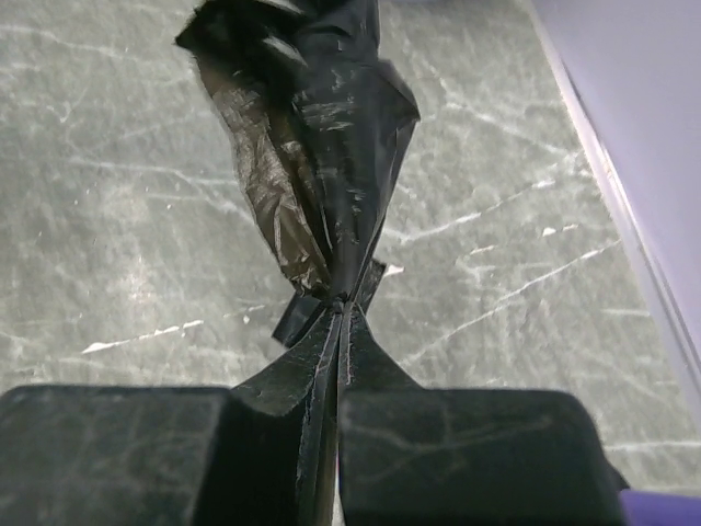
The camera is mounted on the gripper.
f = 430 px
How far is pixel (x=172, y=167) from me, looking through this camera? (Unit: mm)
About 455 millimeters from the camera.
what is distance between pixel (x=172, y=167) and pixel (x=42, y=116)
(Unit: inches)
I get 5.7 inches.
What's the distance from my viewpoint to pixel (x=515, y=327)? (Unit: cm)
That's 47.5 centimeters.
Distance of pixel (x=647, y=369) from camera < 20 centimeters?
No.
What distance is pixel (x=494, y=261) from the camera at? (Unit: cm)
48.9 centimeters from the camera.
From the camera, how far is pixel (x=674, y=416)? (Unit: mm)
481 millimeters or so.
